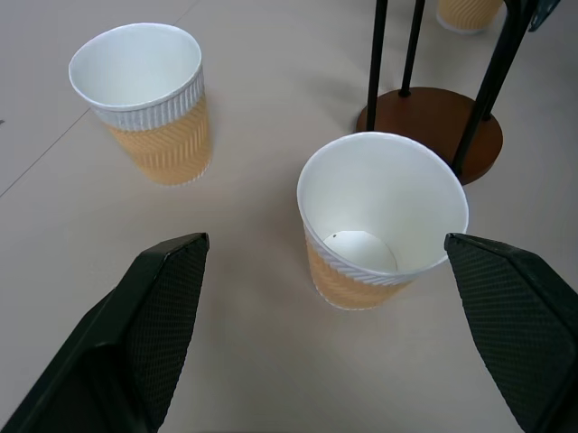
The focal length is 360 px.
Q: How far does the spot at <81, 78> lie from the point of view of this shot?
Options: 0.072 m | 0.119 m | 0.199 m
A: 0.199 m
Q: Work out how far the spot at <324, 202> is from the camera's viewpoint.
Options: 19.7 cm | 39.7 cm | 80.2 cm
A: 19.7 cm
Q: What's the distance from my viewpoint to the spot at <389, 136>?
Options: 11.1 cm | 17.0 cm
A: 17.0 cm
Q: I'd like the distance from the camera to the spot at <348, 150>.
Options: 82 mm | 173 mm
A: 173 mm
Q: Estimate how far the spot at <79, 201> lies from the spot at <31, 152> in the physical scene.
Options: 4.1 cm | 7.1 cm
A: 7.1 cm
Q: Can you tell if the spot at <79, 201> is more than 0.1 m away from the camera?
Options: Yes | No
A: Yes
